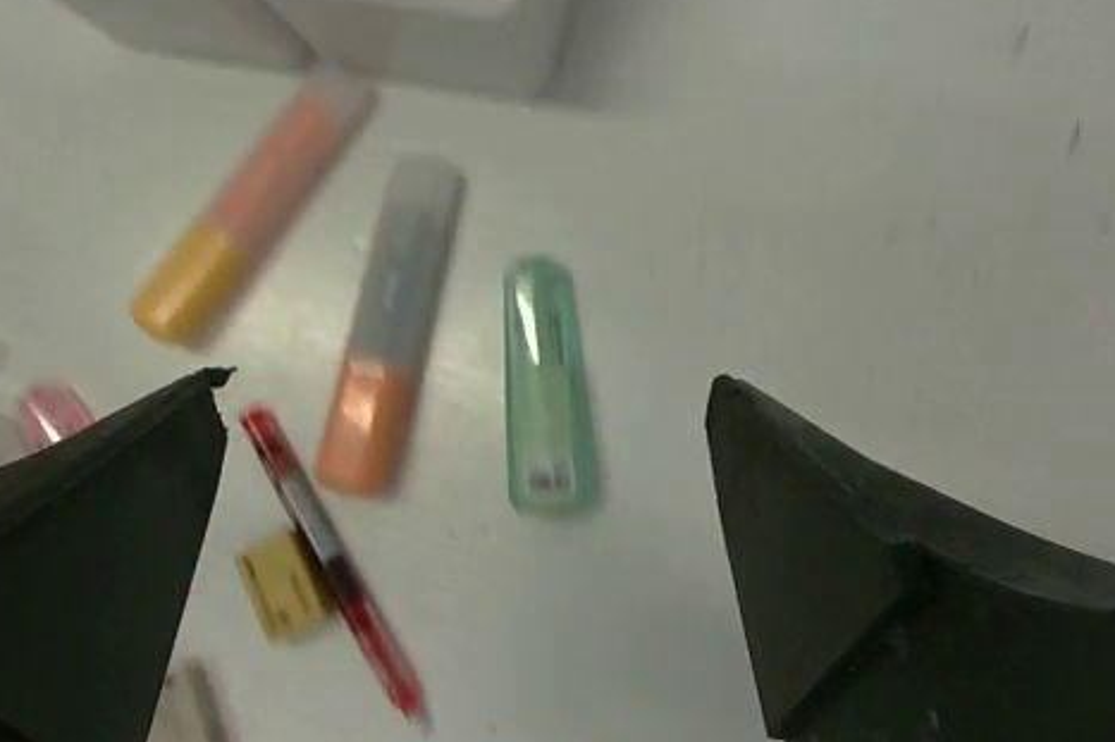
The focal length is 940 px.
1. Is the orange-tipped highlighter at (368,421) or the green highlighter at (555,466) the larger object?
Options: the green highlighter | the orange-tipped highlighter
the orange-tipped highlighter
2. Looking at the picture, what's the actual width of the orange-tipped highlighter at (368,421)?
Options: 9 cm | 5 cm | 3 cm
3 cm
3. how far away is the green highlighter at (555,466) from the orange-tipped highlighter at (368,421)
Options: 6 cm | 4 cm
6 cm
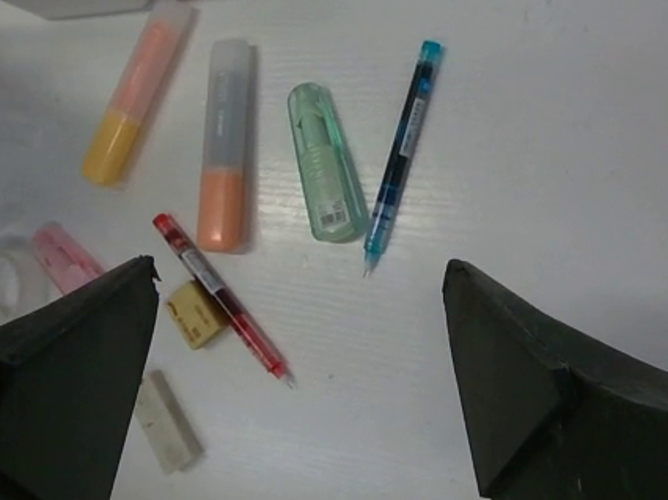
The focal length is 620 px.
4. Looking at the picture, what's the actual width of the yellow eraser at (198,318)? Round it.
3 cm
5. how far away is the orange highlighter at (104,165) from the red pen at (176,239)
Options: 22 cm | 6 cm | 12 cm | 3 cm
6 cm
